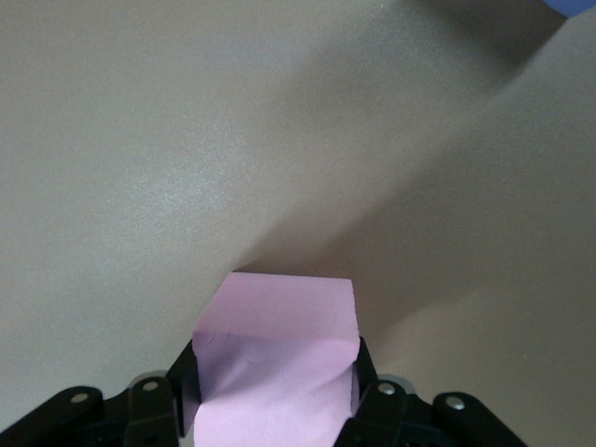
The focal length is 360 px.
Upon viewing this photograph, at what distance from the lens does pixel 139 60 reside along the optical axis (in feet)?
0.537

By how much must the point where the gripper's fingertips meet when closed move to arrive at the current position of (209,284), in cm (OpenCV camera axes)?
(-3.8, -3.2, 2.6)

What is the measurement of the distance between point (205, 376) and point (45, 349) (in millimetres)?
133

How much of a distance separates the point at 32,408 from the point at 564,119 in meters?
0.327

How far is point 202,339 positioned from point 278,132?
97mm

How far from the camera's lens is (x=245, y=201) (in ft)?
0.584

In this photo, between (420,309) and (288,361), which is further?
(420,309)

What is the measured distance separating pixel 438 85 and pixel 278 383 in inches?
5.60

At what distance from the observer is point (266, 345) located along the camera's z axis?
13.0cm

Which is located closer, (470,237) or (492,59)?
(492,59)

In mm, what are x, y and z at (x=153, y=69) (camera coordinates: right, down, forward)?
(-68, -73, 164)

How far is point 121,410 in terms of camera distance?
0.358 ft

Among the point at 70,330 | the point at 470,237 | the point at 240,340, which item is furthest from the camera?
the point at 70,330

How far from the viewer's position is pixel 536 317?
185 millimetres

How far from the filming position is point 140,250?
7.37 inches

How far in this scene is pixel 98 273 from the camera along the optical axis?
19.2cm

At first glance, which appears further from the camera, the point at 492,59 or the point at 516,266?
the point at 516,266

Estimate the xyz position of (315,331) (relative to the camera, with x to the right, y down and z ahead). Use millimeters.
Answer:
(5, 39, 135)

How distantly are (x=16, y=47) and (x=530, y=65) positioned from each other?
23.2 centimetres

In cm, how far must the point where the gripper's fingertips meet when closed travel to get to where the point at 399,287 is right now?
7.1

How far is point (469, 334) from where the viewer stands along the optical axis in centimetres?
18.9

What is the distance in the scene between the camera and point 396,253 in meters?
0.180

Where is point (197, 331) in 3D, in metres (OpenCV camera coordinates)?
(-0.037, 0.037, 0.130)

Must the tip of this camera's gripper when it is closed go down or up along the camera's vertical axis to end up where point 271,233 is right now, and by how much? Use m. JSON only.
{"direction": "up", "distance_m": 0.059}

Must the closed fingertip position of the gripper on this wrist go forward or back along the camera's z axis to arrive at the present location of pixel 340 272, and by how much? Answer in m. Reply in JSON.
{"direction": "forward", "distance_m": 0.020}

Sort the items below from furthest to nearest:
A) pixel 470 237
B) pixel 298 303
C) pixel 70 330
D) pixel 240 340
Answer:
pixel 70 330 → pixel 470 237 → pixel 298 303 → pixel 240 340
